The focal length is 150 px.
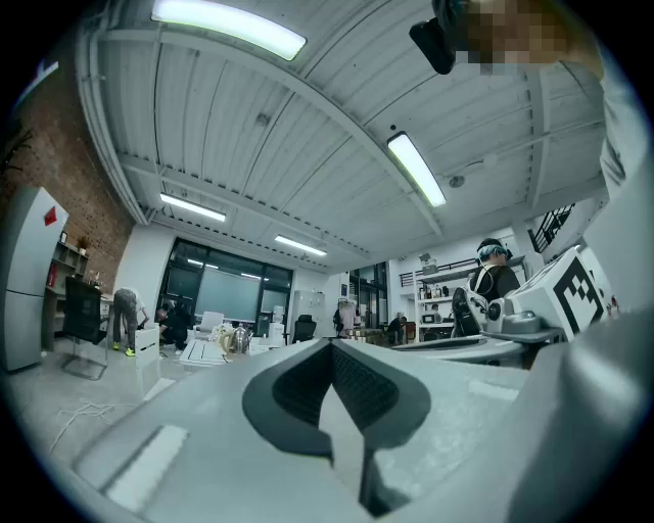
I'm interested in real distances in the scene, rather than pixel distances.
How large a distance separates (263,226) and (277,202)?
947mm

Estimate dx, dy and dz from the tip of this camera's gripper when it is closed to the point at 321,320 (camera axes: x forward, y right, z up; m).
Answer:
(4.380, -0.224, -1.677)

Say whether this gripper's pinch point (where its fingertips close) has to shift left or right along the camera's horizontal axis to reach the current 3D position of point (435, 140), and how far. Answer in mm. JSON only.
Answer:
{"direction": "right", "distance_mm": 1154}

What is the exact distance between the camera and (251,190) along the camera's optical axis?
214.4 centimetres

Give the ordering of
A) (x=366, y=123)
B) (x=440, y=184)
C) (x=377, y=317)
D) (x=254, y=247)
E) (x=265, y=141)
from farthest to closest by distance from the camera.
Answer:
1. (x=377, y=317)
2. (x=254, y=247)
3. (x=440, y=184)
4. (x=265, y=141)
5. (x=366, y=123)

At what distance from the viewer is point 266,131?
50.92 inches

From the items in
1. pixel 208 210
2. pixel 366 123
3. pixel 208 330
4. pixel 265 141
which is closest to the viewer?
pixel 366 123

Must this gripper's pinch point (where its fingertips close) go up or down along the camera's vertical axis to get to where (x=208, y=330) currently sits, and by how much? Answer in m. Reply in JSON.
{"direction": "down", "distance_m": 1.305}

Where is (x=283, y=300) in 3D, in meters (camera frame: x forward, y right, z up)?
(4.730, -1.432, -1.205)

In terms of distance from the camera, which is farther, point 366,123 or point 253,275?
point 253,275

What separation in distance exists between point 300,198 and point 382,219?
1.508 meters

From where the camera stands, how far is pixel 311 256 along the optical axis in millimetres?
4708

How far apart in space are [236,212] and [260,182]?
108.1cm

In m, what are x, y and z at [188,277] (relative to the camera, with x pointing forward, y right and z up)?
(3.069, -3.498, -0.356)

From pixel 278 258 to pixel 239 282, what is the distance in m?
1.301

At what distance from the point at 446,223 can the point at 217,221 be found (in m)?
4.818

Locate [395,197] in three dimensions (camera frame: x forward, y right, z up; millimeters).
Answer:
(2163, 1039, 1013)

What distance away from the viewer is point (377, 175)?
5.950ft

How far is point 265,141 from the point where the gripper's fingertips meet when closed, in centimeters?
207.1

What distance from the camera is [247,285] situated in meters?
4.101

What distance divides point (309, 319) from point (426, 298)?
239.7 centimetres

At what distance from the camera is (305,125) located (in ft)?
4.103

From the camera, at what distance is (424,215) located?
83.75 inches

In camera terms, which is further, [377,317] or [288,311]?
[377,317]

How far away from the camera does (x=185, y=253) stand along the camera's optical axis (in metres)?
3.124

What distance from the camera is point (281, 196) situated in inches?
90.05

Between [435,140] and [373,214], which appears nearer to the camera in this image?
[435,140]
